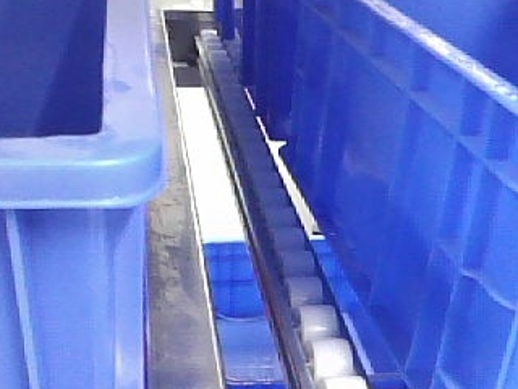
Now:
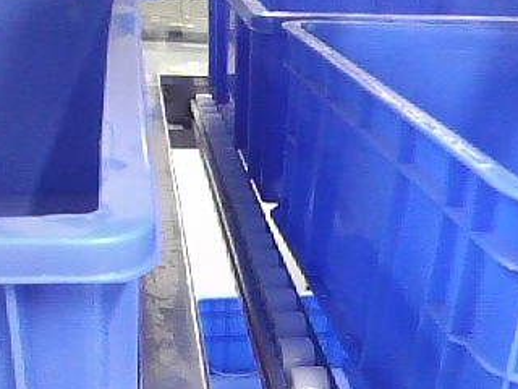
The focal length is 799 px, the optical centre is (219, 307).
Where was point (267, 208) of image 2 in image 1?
[275, 146]
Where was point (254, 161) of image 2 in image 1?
[262, 98]
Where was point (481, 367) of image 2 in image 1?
[493, 300]
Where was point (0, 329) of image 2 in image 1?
[2, 257]
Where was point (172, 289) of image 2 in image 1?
[178, 227]
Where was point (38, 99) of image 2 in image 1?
[38, 32]
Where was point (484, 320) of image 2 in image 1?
[498, 252]
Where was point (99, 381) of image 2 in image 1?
[104, 312]
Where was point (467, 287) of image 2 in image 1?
[481, 219]
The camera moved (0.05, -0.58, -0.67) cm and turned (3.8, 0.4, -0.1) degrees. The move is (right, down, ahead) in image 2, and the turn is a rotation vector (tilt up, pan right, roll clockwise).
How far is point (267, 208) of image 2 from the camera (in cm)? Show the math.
Same point in image 1: (275, 146)
Lens distortion: small
Without the rotation = (275, 146) rotated by (-3.8, -0.4, 0.1) degrees = (269, 201)
Parallax in y = 201 - 208 = -7 px, too small to triangulate
Depth by eye ≈ 70.2 cm
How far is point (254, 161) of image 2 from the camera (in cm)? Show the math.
Same point in image 1: (262, 98)
Lens distortion: small
Without the rotation = (262, 98) rotated by (-3.8, -0.4, 0.1) degrees = (256, 154)
Parallax in y = 154 - 161 = -7 px, too small to triangulate
Depth by eye ≈ 73.1 cm
